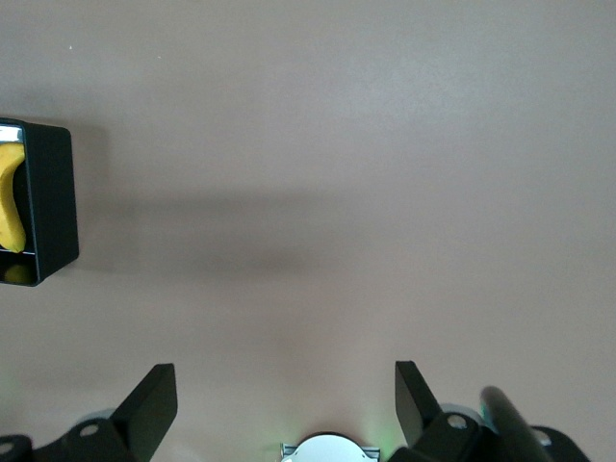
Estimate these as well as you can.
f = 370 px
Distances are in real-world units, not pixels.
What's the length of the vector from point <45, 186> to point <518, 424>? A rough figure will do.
Straight line: 64 centimetres.
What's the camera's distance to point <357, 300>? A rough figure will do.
63 centimetres or so.
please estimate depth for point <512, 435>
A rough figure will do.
10 centimetres from the camera.
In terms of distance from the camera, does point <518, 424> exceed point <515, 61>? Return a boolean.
false
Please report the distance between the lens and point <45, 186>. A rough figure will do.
The depth is 54 centimetres.
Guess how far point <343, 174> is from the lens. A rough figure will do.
The depth is 58 centimetres.
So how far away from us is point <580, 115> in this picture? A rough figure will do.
Roughly 53 centimetres.
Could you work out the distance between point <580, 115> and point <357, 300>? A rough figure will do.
approx 43 centimetres
